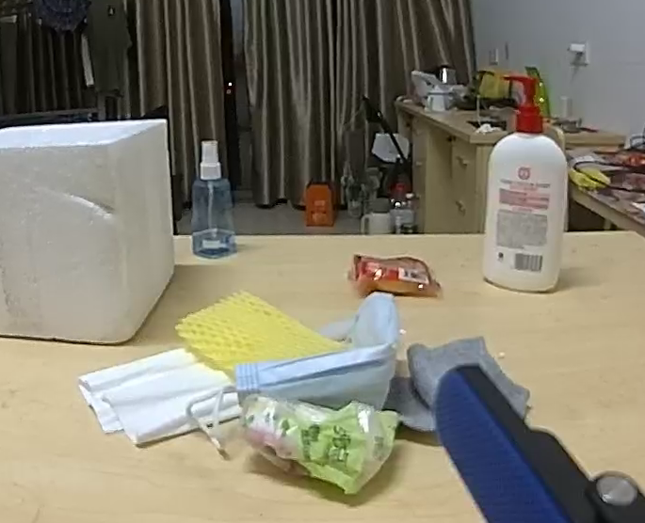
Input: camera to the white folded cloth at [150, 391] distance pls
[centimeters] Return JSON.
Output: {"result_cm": 35.0}
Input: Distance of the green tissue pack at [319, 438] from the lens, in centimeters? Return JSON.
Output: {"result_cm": 27.8}
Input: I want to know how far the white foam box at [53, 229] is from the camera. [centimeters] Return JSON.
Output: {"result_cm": 39.0}
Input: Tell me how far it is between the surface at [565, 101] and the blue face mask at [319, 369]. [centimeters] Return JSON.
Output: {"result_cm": 224.4}
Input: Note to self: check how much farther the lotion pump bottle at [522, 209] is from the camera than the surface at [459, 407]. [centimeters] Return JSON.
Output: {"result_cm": 40.3}
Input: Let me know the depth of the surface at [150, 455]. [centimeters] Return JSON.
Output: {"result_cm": 30.1}
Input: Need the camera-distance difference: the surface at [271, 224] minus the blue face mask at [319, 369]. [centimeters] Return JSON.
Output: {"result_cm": 319.7}
